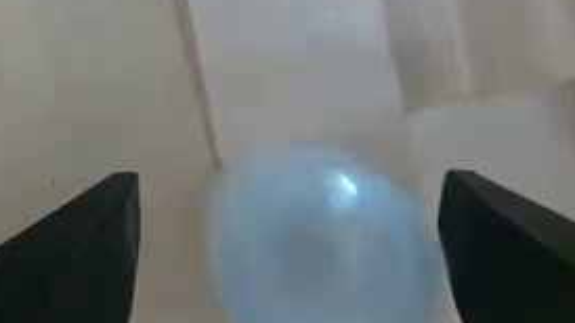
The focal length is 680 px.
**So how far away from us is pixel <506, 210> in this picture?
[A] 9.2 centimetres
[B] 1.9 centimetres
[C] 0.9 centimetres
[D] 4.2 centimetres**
[A]

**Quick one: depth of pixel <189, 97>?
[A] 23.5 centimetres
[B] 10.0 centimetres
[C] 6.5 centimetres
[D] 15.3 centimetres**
[D]

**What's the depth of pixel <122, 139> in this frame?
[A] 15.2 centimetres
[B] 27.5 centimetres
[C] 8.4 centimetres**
[A]

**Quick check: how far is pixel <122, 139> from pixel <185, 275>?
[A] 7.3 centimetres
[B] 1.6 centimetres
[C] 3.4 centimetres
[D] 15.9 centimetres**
[C]

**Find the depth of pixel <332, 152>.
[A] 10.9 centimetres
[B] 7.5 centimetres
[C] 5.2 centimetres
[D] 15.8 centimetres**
[D]

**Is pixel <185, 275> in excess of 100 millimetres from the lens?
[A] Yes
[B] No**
[A]

